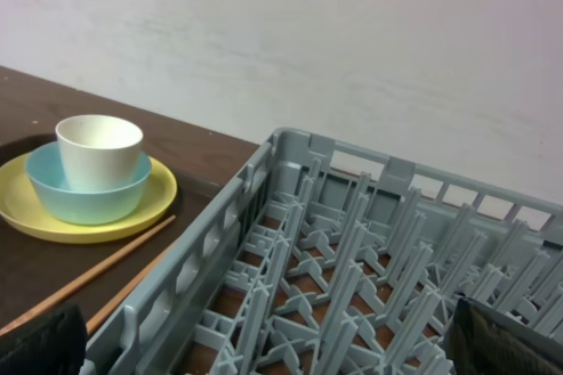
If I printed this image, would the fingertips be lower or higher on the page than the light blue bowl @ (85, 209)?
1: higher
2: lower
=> 2
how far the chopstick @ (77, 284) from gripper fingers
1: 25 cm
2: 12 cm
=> 1
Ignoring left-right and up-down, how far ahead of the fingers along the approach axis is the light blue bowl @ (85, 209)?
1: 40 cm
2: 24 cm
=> 2
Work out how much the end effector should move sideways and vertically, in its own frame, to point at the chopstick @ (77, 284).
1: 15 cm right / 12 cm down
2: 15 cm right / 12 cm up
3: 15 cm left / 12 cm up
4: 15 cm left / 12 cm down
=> 4
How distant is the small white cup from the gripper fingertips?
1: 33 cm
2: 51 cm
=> 1
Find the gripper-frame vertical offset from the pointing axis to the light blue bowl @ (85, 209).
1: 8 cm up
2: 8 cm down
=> 2
